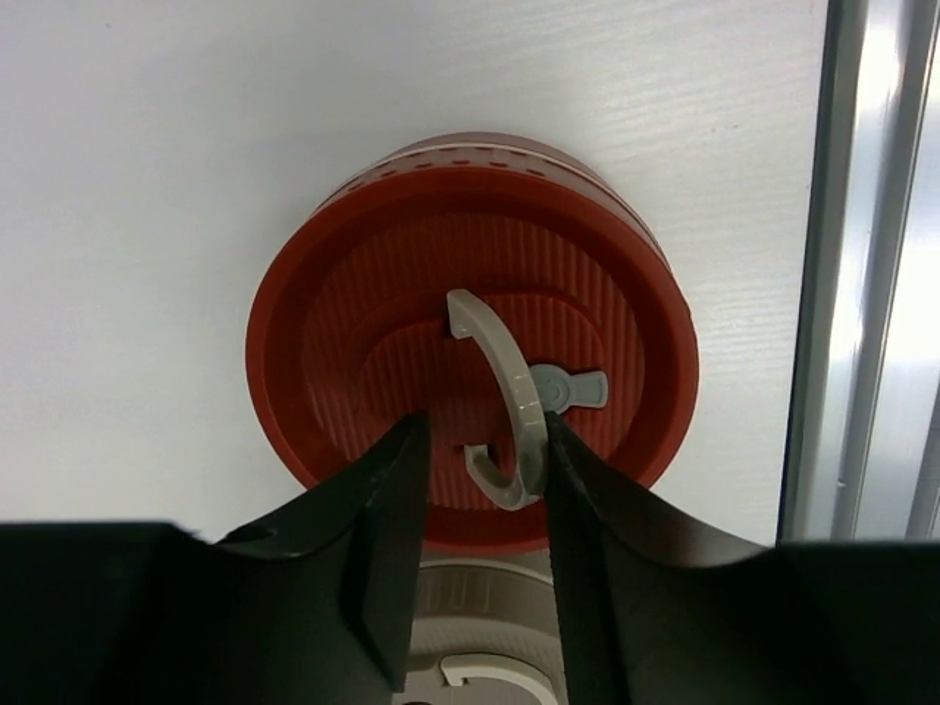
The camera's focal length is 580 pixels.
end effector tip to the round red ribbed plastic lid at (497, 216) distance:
0.055 meters.
